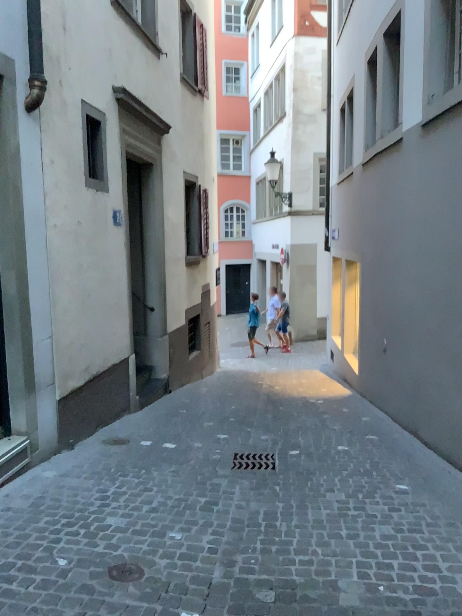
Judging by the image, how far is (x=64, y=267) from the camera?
171 inches

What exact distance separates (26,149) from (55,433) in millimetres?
2218

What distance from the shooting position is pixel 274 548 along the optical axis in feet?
9.00

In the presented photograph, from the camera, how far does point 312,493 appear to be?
3508 mm

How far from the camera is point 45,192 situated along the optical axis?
3.97 meters

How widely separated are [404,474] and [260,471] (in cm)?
109

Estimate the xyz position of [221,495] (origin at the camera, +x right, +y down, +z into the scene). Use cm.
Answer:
(-6, 131, 347)

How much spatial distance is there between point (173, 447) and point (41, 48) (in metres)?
3.32

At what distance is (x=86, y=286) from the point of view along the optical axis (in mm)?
4906

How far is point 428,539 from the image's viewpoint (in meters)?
2.83

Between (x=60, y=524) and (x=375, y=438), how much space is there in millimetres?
3012

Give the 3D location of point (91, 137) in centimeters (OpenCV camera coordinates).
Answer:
(-134, -159, 498)

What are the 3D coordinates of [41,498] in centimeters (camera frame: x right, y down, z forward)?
(-122, 127, 330)

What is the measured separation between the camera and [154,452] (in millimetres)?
4309

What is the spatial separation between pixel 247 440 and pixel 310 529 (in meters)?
1.85

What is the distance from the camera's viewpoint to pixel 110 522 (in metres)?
3.00

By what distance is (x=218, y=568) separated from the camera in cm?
255

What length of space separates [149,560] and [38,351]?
184 cm
